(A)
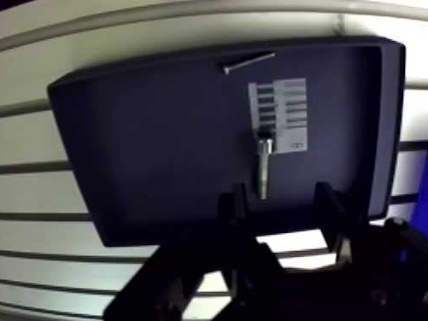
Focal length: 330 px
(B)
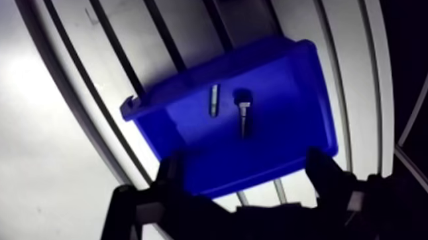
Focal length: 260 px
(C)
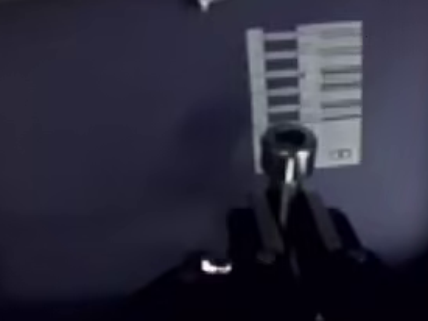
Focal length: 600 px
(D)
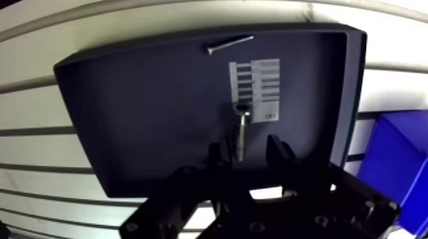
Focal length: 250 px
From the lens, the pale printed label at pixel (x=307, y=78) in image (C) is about 184 millimeters away.
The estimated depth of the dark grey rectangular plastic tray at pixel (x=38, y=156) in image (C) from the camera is 195 millimeters.
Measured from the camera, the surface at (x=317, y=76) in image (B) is 171 millimeters away.
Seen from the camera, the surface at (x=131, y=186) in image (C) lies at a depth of 201 millimeters.
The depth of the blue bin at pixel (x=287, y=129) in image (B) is 250 millimeters.
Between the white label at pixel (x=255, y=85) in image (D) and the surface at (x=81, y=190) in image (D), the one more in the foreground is the white label at pixel (x=255, y=85) in image (D).
